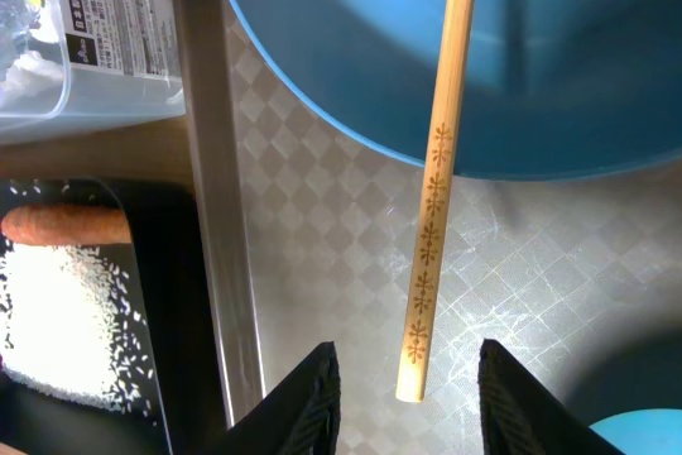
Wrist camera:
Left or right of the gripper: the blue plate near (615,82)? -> right
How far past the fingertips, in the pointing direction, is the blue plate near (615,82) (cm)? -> 6.1
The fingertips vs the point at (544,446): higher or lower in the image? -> higher
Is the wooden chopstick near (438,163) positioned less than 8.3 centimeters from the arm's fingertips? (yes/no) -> yes
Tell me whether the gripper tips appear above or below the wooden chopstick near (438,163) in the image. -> below
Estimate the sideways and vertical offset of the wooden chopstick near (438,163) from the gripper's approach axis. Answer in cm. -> right: 1.0, then up: 4.1
